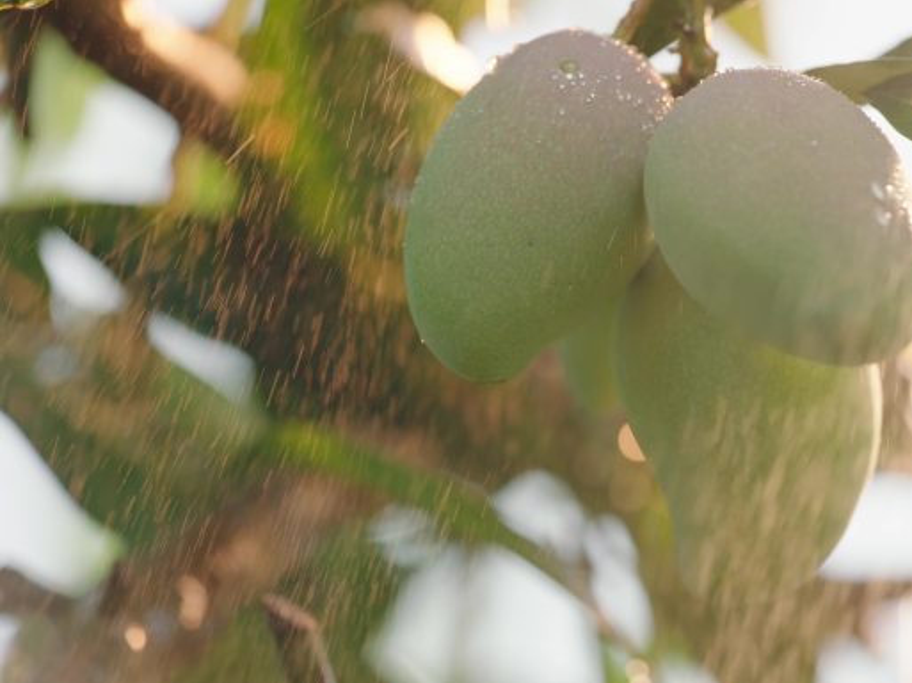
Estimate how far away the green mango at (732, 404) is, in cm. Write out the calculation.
Opposite edges: (693, 301), (693, 593)
Physical size ≈ 8.2 cm
Apparent size = 593 − 301 = 292 px
Focal length ≈ 4400 px
Depth = focal length × physical size / apparent size = 4400 × 8.2 / 292 = 123.6 cm
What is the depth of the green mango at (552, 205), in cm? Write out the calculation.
Opposite edges: (521, 44), (521, 370)
Physical size ≈ 9.1 cm
Apparent size = 370 − 44 = 326 px
Depth = focal length × physical size / apparent size = 4400 × 9.1 / 326 = 122.8 cm
